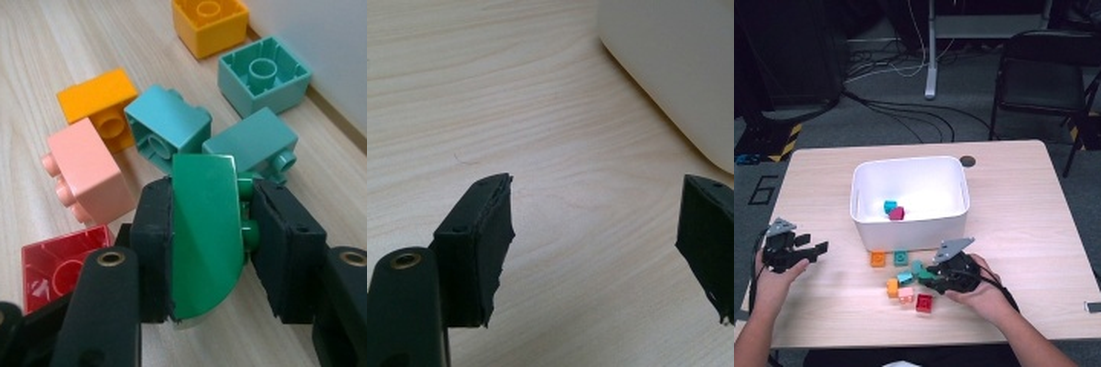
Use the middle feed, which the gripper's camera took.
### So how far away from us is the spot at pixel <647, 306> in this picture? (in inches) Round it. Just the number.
6

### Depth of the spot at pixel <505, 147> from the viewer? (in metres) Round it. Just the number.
0.19

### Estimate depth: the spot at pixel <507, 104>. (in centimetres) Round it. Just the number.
20

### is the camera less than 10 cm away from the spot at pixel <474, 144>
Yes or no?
No

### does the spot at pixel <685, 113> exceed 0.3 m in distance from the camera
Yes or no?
No

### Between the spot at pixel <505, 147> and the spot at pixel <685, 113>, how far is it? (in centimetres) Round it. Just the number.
10

